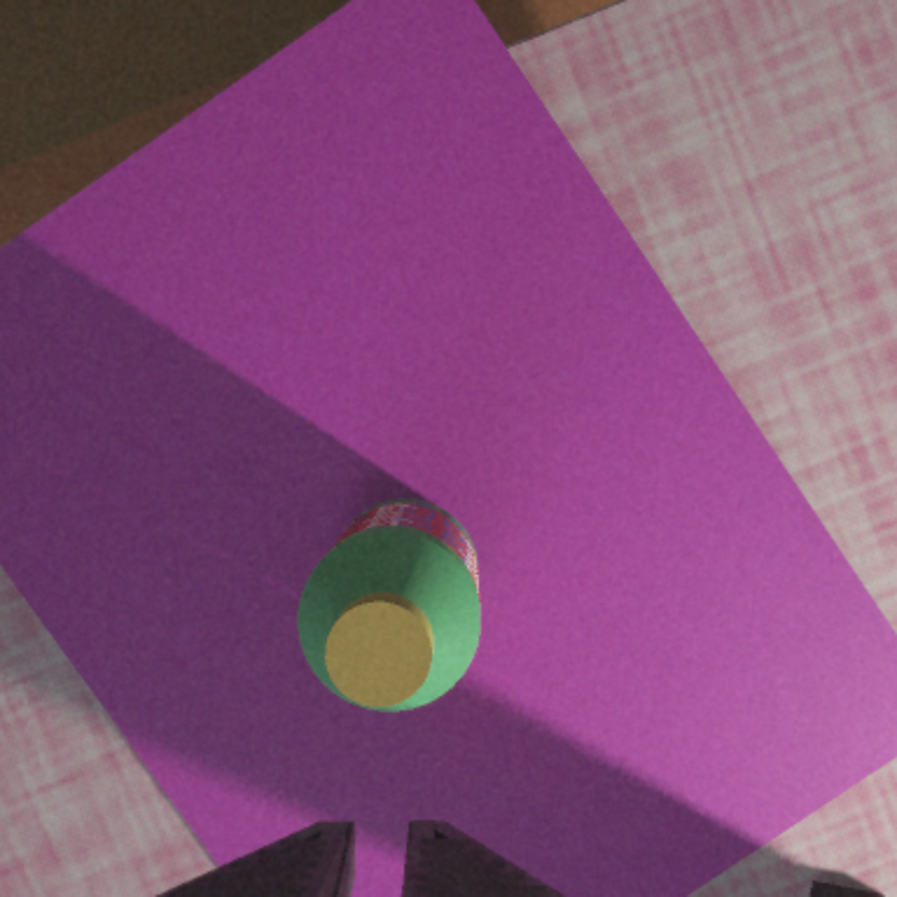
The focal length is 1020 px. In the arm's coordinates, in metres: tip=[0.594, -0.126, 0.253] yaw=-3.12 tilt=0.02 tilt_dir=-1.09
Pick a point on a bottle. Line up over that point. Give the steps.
Bottle: at (393, 608)
Spot straight below the gripper: (428, 589)
Offset right in the picture ≈ -0.009 m
Offset up in the picture ≈ 0.000 m
Picture right, in the arm's axes = (cos(yaw), sin(yaw)) = (cos(-3.12), sin(-3.12)) = (-1.000, -0.022)
Picture up, in the arm's axes = (-sin(yaw), cos(yaw)) = (0.022, -1.000)
Move = offset right × picture right + offset up × picture up = -0.009 × (-1.000, -0.022) + 0.000 × (0.022, -1.000) = (0.009, 0.000) m
Target = tip + move = (0.594, -0.126) + (0.009, 0.000) = (0.603, -0.126) m
Distance to move = √(0.009² + 0.000²) = 0.009 m
Lined up before moving (within 0.02 m)? 0.009 < 0.02, so yes
